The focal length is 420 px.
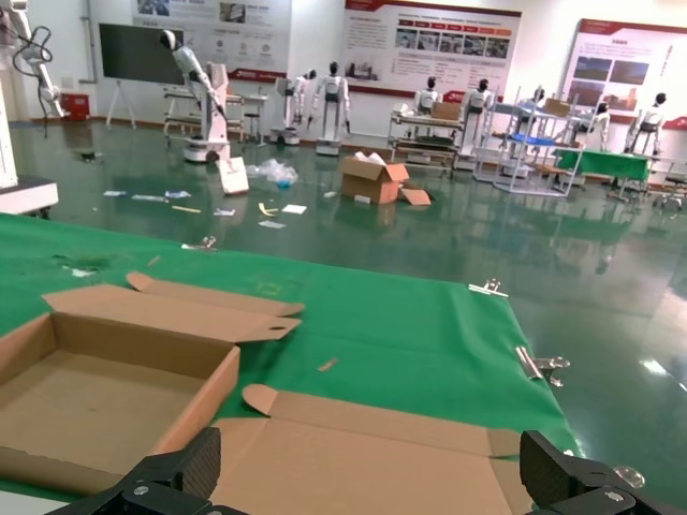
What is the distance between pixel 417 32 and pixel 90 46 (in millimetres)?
5116

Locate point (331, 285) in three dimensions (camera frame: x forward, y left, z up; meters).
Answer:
(0.790, 0.027, -0.048)

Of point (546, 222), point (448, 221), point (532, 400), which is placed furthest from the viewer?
point (546, 222)

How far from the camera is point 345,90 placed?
6587 mm

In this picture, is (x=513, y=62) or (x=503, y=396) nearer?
(x=503, y=396)

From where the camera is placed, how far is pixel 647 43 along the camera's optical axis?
5.784m

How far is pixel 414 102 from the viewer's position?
6.602 m

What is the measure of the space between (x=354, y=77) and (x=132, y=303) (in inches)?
264.21

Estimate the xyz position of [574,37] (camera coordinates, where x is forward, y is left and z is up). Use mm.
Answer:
(5965, -3285, 3208)

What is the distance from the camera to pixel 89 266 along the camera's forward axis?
0.751 m

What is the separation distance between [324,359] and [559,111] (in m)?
6.443

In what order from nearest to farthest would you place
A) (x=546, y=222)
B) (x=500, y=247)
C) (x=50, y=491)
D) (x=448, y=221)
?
(x=50, y=491), (x=500, y=247), (x=448, y=221), (x=546, y=222)

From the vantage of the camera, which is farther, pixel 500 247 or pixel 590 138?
pixel 590 138

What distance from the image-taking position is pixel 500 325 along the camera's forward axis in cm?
70.8

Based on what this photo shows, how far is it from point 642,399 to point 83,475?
84.59 inches

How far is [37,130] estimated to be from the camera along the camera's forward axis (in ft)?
20.841

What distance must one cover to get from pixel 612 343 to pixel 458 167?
4.843 metres

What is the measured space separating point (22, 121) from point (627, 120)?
935.9 centimetres

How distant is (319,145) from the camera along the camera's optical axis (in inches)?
272.84

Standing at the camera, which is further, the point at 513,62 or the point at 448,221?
the point at 513,62

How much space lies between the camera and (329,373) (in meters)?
0.537

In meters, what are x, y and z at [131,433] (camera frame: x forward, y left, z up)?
(0.411, 0.211, -0.171)

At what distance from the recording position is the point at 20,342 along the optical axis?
47.0cm
